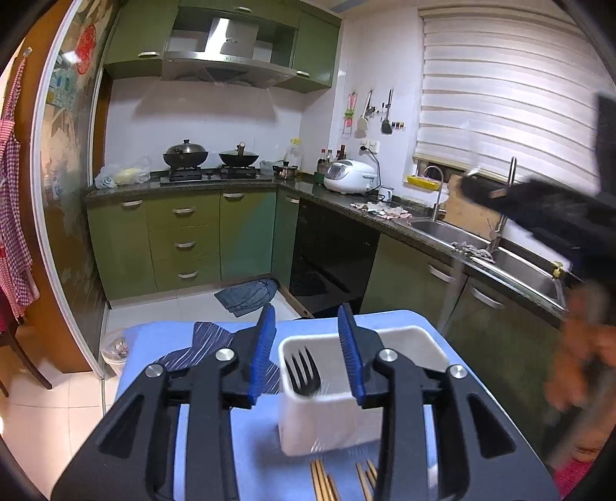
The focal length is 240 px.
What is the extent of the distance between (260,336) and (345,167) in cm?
141.9

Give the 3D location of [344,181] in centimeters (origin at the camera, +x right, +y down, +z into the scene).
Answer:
(23.3, -42.8, 137.1)

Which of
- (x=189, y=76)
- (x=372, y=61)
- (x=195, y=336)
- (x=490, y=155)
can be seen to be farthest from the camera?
(x=372, y=61)

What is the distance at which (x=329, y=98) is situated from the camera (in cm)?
169.6

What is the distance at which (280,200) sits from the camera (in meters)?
1.59

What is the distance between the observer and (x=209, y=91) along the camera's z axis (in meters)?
1.48

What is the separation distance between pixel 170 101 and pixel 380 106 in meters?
1.60

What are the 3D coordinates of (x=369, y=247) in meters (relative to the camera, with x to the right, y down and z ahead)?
(0.277, -0.021, 1.007)

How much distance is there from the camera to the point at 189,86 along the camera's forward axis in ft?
4.46

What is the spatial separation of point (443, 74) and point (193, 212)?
6.124ft

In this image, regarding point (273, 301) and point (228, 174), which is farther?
point (273, 301)

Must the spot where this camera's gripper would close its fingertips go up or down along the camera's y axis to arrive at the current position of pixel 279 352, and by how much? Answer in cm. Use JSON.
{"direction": "down", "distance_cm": 4.4}

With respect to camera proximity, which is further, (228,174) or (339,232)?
(228,174)

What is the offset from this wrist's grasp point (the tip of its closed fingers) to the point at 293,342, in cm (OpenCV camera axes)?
(-1.0, 3.9, 5.6)

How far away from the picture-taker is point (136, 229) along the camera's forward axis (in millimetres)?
1161

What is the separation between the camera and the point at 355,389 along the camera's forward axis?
2.68 inches

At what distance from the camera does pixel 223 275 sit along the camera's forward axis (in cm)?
166.1

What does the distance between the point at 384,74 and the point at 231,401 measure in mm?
1941

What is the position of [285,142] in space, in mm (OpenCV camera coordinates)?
(-193, -1029, 2048)

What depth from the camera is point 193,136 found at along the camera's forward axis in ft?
5.16

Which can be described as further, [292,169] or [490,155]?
[292,169]

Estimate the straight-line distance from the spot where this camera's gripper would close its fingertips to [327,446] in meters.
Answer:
0.20

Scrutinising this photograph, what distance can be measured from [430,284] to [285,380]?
30.68 inches

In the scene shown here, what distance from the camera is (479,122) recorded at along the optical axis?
944 millimetres

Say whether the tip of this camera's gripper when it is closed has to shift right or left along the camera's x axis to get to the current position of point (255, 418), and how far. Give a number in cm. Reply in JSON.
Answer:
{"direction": "left", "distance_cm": 6.5}

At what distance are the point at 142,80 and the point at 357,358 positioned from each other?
7.001ft

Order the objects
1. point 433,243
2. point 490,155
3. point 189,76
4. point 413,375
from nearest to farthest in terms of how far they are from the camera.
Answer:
point 413,375
point 433,243
point 490,155
point 189,76
